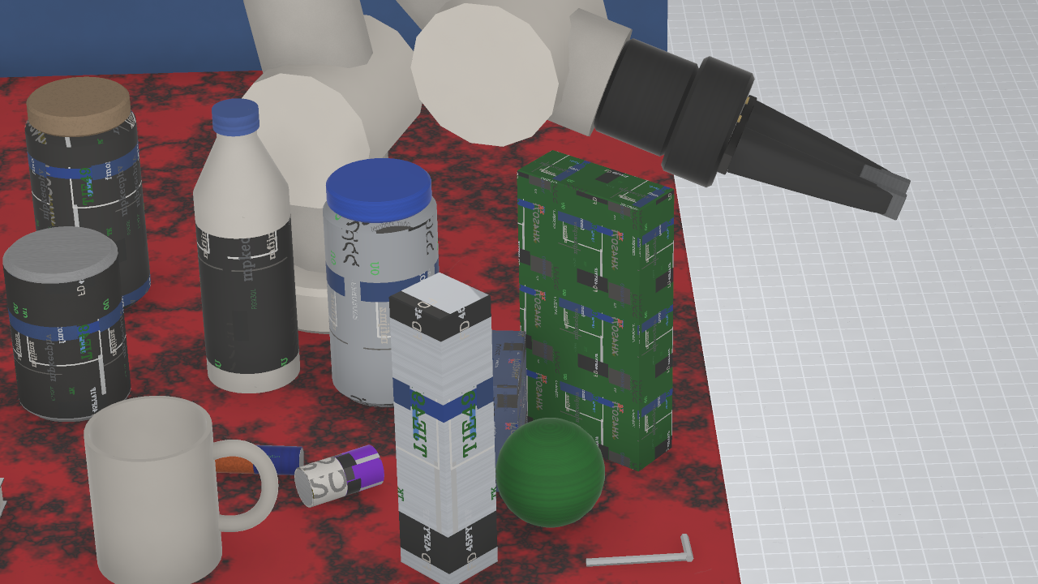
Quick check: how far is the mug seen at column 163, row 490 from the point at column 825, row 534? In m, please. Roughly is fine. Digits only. 1.5
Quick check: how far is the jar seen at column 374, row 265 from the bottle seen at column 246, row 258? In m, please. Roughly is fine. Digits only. 0.1
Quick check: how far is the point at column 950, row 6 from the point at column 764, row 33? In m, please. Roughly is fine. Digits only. 0.3
